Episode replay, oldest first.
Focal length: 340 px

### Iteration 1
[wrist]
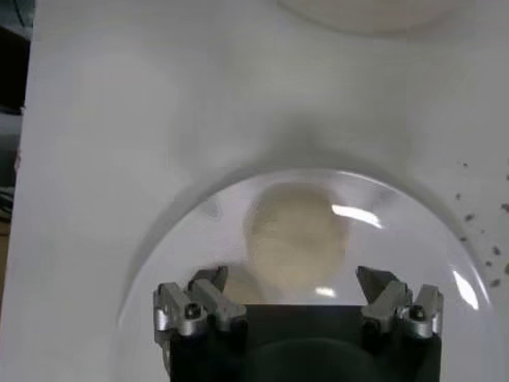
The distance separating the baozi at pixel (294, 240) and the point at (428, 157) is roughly 148 millimetres.
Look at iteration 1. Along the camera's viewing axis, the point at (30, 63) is 307 millimetres out.
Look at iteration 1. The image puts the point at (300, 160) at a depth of 301 millimetres.

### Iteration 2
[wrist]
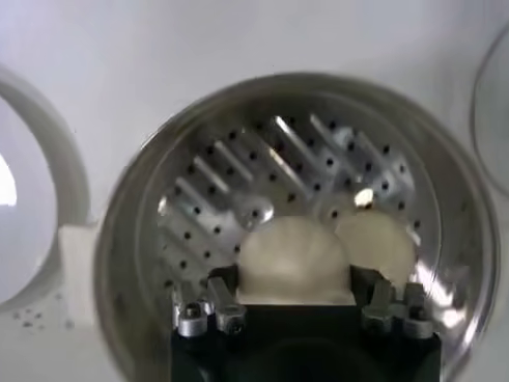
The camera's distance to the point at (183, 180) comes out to 302 millimetres.
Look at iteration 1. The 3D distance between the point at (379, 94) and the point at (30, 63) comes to 311 millimetres.

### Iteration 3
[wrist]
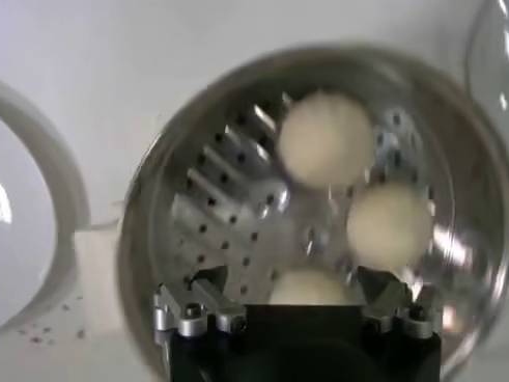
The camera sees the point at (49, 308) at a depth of 456 millimetres.
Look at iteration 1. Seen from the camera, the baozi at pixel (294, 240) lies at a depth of 284 millimetres.
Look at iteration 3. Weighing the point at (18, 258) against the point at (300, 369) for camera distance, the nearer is the point at (300, 369).

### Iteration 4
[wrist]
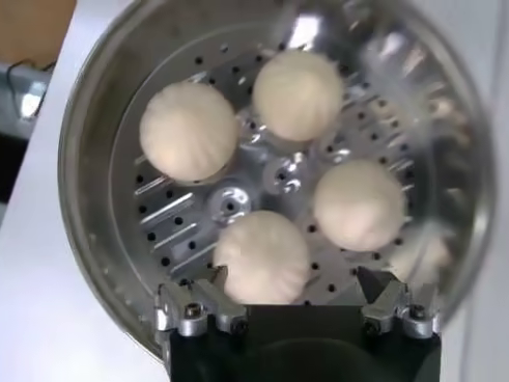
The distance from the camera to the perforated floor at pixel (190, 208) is 291 millimetres.
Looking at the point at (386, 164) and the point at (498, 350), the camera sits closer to the point at (386, 164).
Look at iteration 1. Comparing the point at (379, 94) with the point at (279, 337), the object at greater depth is the point at (379, 94).
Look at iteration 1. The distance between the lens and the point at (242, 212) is 282 millimetres.
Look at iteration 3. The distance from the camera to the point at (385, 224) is 269 millimetres.
